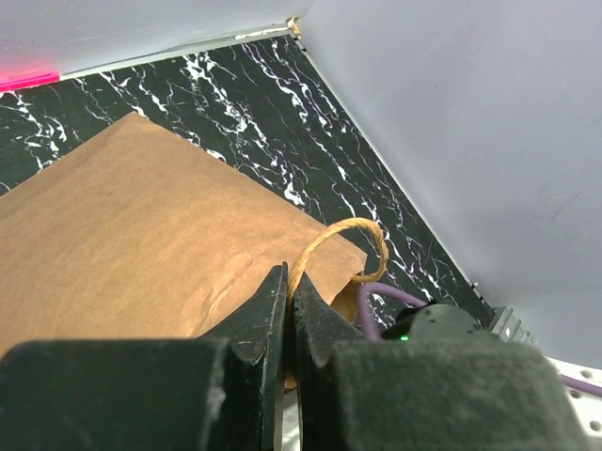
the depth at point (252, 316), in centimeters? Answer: That's 9.2 cm.
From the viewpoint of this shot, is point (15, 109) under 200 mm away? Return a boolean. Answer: False
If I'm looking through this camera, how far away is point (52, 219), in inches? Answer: Approximately 10.9 in.
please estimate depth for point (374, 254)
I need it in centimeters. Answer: The depth is 63.4 cm.
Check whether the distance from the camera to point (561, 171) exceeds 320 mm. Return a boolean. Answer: True
